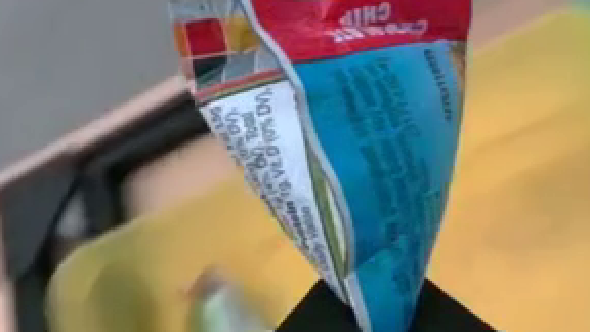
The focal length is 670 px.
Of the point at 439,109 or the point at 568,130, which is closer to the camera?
the point at 439,109

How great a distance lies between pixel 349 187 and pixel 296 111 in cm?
1.3

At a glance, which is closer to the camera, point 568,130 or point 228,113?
point 228,113

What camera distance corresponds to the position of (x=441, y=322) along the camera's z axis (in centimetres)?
8.1

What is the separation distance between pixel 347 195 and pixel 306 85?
0.054 feet

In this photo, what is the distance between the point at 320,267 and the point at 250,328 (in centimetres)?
23.6

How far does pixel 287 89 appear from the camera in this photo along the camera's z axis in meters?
0.093

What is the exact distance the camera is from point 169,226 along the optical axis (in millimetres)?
328

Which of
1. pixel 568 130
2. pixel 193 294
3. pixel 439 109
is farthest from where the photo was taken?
pixel 193 294

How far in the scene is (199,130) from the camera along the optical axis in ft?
1.197

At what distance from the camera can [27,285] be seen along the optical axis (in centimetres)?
37.6

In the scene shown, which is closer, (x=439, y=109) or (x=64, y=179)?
(x=439, y=109)

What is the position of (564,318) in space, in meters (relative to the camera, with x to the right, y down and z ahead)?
(0.110, 0.062, 0.266)

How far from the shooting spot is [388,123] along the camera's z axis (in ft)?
0.298

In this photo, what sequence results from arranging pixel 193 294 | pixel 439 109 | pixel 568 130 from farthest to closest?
pixel 193 294 > pixel 568 130 > pixel 439 109

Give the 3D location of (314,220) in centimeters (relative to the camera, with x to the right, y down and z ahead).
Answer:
(0.3, 0.7, 8.8)

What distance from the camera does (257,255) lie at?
333 mm

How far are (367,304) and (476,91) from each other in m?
0.245

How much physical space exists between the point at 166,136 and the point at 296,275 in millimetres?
109

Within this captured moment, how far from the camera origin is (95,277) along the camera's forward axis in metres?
0.323

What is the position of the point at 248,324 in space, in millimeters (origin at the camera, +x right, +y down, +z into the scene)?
(-22, 76, 315)

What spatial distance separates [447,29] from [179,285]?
27.2 cm

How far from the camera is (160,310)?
1.125 feet
